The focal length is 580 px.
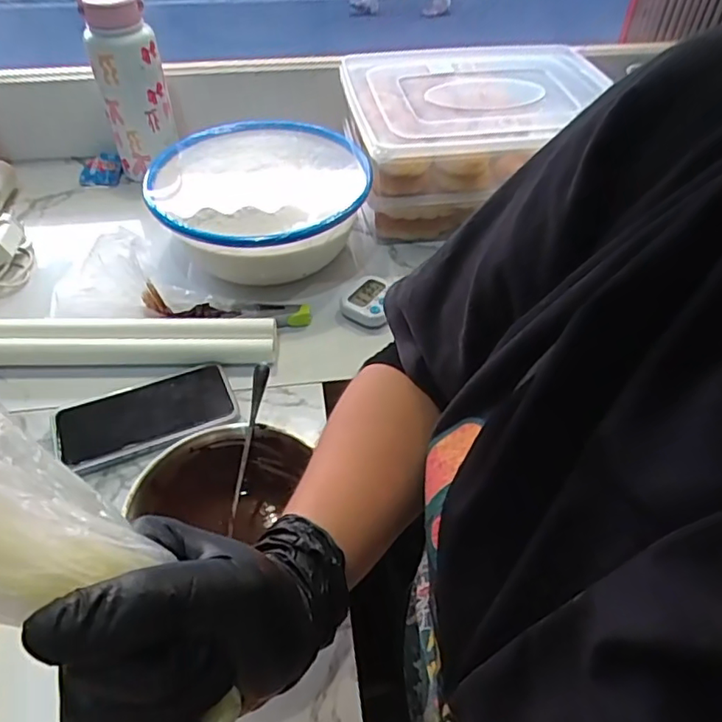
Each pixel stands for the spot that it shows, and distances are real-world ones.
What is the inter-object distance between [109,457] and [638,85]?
48.4cm

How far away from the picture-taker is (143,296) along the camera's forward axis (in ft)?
2.110

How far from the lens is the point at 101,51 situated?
724 millimetres

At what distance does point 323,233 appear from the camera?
2.022ft

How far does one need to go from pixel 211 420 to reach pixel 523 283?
1.208 ft

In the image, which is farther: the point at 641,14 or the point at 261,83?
the point at 641,14

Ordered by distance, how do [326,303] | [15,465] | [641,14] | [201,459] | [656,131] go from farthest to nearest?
[641,14]
[326,303]
[201,459]
[656,131]
[15,465]

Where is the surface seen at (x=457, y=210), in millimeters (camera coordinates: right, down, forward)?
(123, -192, 741)

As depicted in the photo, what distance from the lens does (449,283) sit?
327 millimetres

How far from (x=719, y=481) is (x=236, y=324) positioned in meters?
0.505

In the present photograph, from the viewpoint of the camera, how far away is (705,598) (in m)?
0.153

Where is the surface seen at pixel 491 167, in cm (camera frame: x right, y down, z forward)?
(15.7, -23.3, 70.0)

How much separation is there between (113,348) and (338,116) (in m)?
0.576

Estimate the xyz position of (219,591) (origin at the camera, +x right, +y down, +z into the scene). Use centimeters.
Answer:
(-4.2, 6.9, 17.4)

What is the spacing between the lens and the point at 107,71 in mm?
736

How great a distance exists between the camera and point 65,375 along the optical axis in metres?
0.595

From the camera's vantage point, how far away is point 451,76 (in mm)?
784

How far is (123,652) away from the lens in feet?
0.512

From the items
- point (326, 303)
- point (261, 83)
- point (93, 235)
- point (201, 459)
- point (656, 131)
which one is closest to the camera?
point (656, 131)

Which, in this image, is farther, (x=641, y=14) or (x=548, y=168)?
(x=641, y=14)

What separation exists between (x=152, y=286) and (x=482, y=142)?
41.5 centimetres

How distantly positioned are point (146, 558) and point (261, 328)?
0.443 meters
